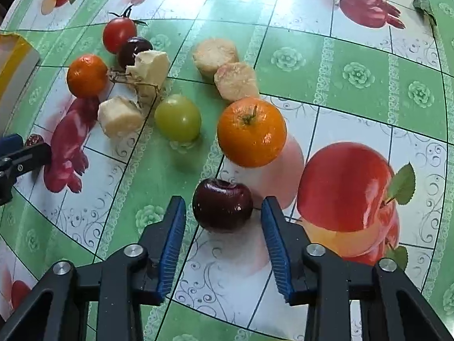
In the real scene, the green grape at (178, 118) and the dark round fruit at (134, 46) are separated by 76 mm, point to point.
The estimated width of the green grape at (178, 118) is 28 mm.
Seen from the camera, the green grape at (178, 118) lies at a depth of 136 mm.
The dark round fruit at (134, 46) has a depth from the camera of 164 mm.
